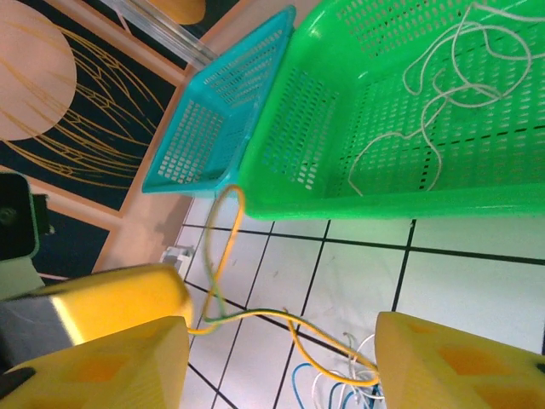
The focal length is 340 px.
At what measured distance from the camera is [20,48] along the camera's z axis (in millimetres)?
596

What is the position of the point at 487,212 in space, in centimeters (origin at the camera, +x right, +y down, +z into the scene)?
(10.0, 0.2, 15.5)

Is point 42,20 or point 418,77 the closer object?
point 418,77

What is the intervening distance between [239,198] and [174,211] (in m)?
0.462

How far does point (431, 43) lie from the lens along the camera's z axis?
346mm

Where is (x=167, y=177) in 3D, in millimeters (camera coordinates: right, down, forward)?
(-204, -59, 653)

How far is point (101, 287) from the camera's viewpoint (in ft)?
0.363

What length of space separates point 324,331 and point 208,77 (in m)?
0.519

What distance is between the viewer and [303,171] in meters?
0.385

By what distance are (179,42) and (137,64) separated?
4.22 inches

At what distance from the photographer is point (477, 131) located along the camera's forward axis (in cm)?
27.2

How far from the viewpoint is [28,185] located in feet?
0.542

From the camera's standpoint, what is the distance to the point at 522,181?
0.232 meters

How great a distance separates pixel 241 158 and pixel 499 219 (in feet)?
0.794

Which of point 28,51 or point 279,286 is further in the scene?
point 28,51

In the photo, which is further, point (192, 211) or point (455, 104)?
point (192, 211)

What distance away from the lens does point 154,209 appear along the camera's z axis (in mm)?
735
